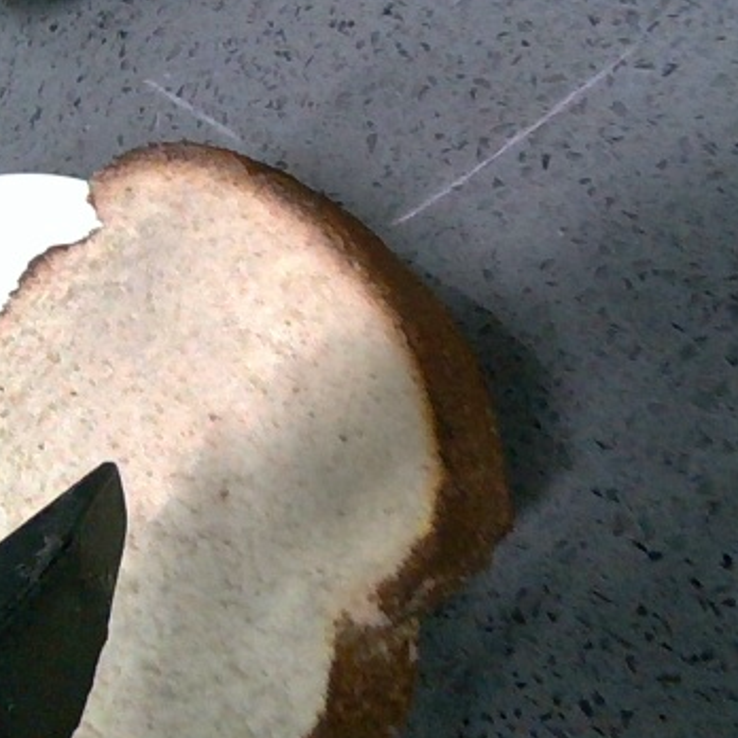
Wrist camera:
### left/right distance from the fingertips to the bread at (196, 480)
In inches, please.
1.4in to the left

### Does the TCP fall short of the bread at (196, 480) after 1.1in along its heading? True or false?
false

